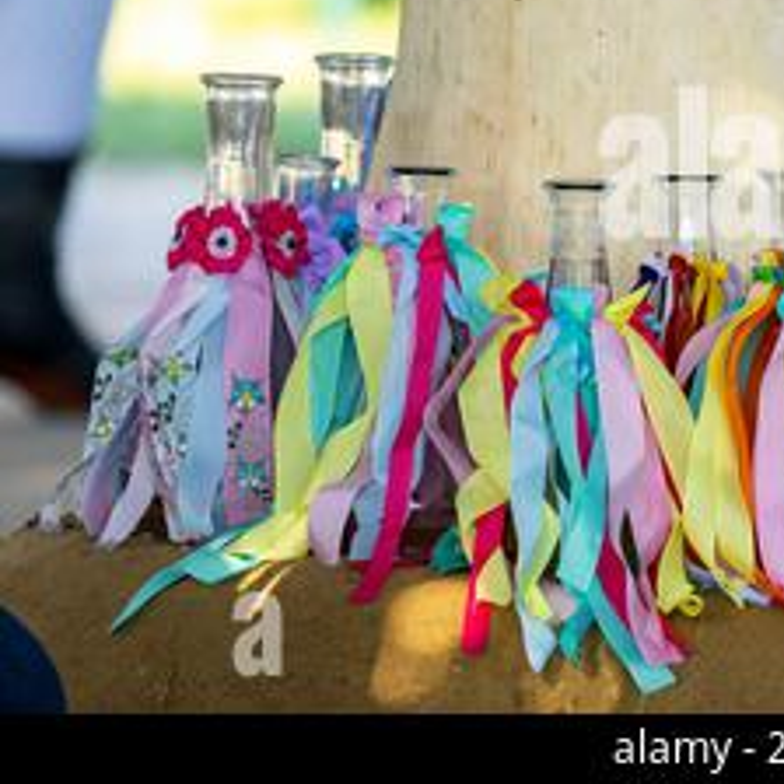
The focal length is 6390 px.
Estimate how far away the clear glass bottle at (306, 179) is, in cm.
625.2
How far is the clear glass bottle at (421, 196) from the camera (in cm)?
596.4
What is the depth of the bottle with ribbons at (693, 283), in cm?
583.3
